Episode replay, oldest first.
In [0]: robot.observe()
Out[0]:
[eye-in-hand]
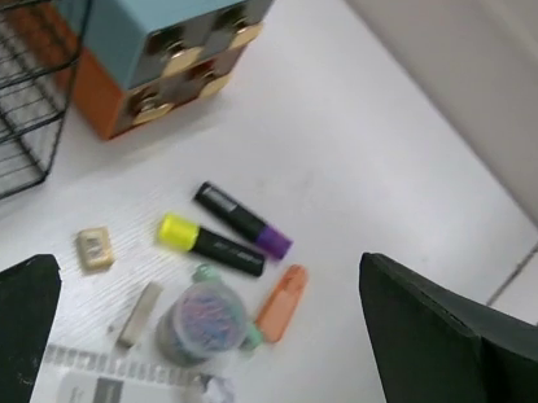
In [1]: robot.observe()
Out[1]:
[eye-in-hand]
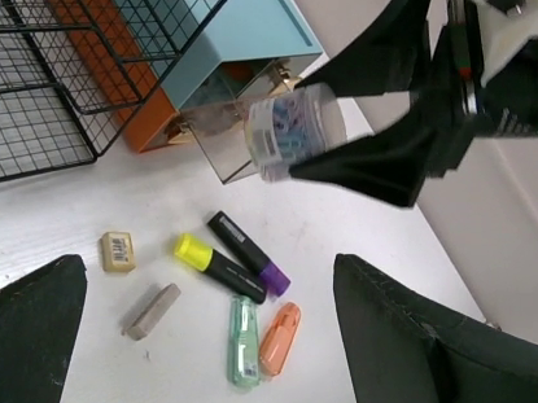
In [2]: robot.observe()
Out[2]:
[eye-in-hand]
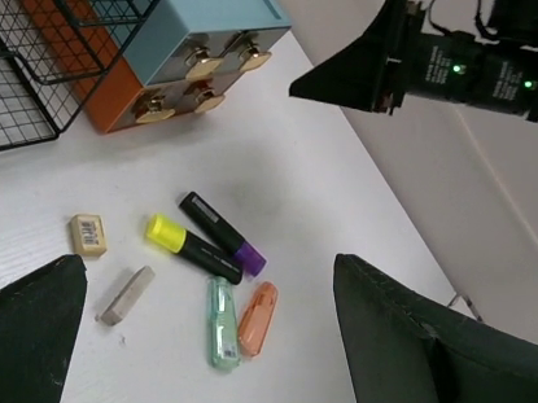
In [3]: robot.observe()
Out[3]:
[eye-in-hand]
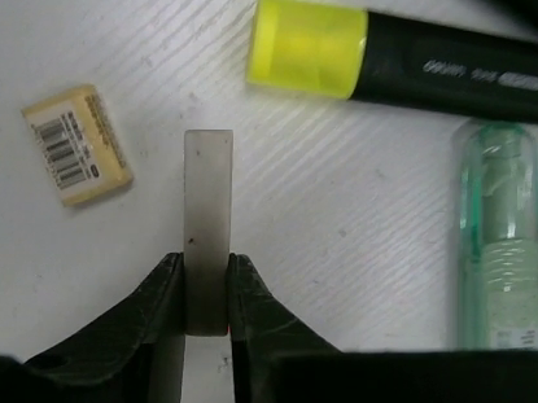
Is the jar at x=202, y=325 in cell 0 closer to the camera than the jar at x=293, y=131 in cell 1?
no

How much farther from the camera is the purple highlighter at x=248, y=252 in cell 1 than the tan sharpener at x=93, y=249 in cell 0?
3.7in

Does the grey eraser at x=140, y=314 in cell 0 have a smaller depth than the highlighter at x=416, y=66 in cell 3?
no

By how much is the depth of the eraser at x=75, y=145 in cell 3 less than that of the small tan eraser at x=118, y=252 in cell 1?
10.6in

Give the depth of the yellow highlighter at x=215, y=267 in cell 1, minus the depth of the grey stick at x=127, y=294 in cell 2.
3.3in

